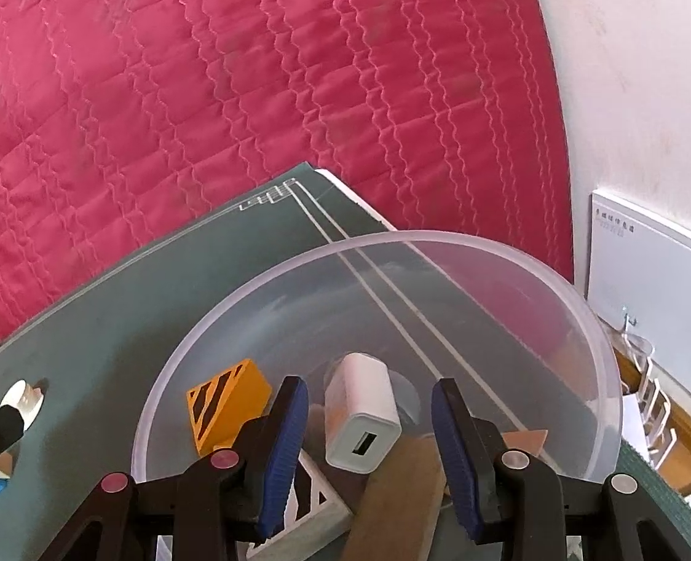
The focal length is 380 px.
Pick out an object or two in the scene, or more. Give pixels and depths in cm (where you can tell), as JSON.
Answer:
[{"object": "white charger", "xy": [363, 419], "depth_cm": 12.6}, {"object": "clear plastic bowl", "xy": [581, 315]}, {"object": "white striped block", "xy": [305, 524], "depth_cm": 11.0}, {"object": "brown wooden block", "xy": [397, 512], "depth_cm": 11.7}, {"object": "orange striped block", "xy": [225, 407], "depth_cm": 16.9}, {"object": "flat white box", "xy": [674, 297], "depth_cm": 51.9}]

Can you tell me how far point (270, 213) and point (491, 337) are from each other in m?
0.315

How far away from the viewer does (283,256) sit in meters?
0.339

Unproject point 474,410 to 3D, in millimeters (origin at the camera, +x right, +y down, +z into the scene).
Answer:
(58, 59, 158)

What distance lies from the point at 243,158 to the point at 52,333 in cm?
37.0

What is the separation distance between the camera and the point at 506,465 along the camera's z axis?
69 millimetres

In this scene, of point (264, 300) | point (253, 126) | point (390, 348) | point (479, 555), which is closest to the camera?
point (479, 555)

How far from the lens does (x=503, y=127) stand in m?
0.589

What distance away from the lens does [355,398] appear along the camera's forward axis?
0.438ft

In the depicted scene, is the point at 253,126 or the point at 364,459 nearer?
the point at 364,459

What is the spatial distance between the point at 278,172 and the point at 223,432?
1.431ft

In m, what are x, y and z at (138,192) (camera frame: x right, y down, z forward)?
(-0.303, -0.129, 0.484)

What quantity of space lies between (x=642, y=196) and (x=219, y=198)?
744 millimetres

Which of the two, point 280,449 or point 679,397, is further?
point 679,397

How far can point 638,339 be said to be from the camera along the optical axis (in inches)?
25.90

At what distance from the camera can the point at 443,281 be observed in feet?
0.757

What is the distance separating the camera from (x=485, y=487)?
0.218 feet

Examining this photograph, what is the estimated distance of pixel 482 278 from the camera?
0.206 metres
